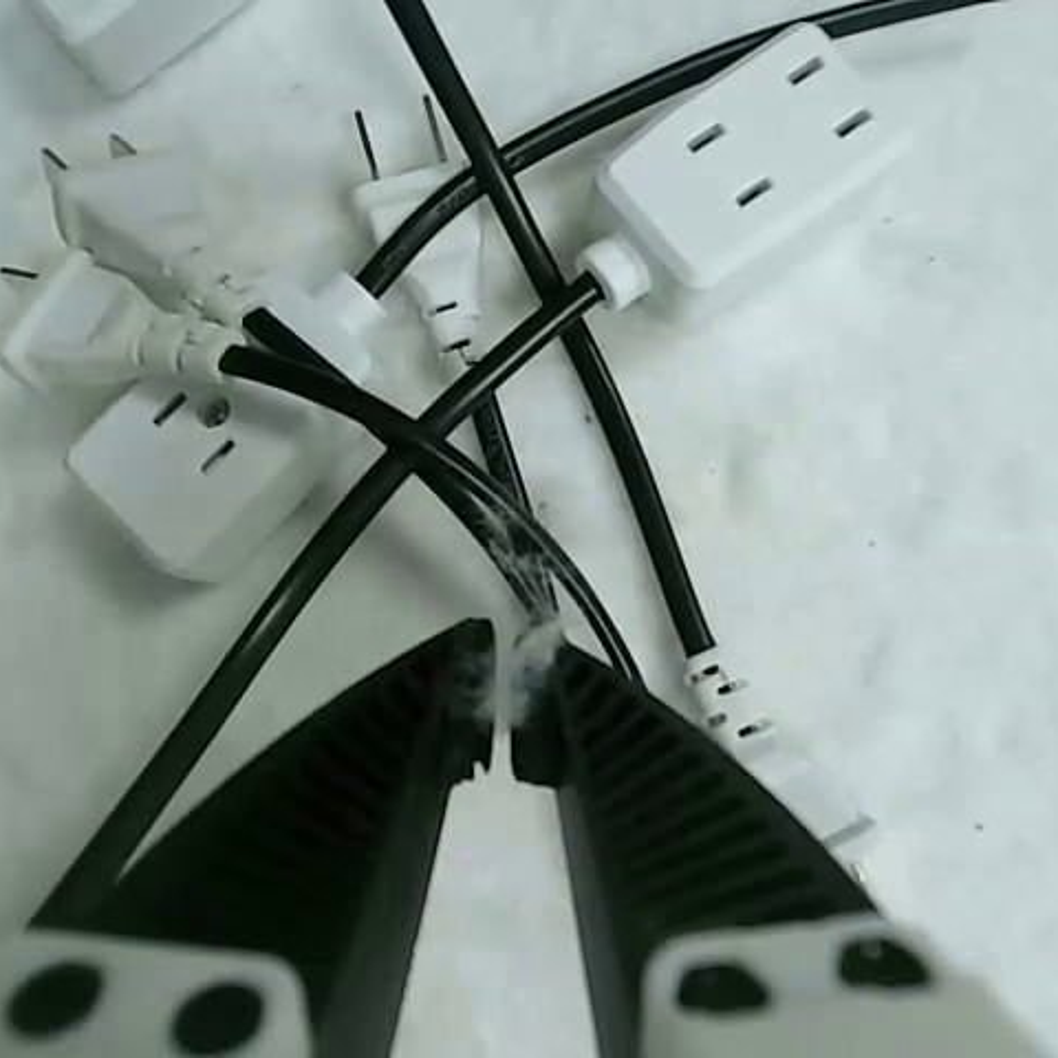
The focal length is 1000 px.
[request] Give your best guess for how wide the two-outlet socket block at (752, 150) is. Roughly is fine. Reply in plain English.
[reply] My estimate is 1 in.
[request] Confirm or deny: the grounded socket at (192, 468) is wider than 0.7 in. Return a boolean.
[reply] True
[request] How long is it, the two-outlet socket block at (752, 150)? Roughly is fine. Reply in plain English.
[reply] I make the two-outlet socket block at (752, 150) about 2 in.
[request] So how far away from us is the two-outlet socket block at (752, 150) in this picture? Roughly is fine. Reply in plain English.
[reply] Somewhere near 6 in.
